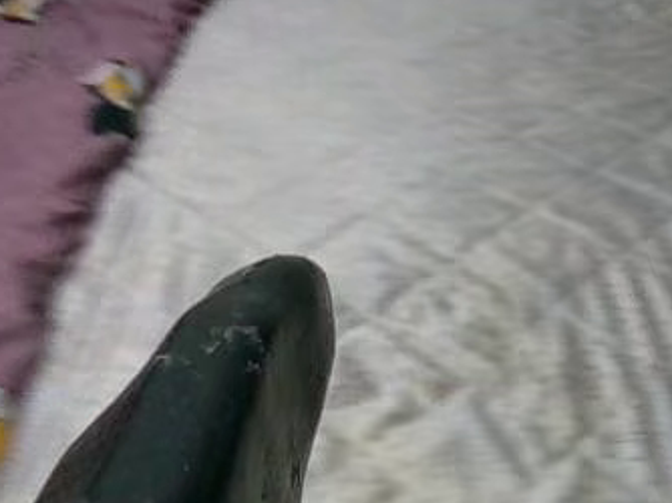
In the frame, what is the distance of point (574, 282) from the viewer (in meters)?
0.61

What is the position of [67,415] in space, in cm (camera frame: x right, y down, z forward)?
(-17.0, 10.5, 56.1)

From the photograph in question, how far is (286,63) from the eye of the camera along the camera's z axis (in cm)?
96.6

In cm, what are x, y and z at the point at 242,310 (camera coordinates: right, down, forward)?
(-0.9, 0.6, 8.1)

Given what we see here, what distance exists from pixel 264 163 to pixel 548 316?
32.9 cm

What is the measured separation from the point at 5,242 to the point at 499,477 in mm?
426

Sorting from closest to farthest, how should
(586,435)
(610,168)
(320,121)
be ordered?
(586,435) → (610,168) → (320,121)

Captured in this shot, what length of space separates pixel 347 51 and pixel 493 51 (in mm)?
173

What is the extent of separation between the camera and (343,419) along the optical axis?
0.53 meters

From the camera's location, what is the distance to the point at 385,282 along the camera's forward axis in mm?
636

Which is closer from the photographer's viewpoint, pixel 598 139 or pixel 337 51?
pixel 598 139

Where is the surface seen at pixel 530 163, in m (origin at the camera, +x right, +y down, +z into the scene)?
(0.181, -0.081, 0.755)

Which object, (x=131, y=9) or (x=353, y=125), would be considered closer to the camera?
(x=353, y=125)

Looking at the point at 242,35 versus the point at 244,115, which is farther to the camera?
the point at 242,35

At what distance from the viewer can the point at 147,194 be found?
768mm

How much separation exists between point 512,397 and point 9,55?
710 millimetres

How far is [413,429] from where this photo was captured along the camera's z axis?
51.6cm

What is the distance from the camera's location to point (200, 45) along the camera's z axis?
40.29 inches

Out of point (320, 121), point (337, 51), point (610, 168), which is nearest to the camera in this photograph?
point (610, 168)

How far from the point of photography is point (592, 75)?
35.11 inches

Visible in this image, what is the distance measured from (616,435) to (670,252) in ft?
0.66

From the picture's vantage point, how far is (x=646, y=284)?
1.981 ft
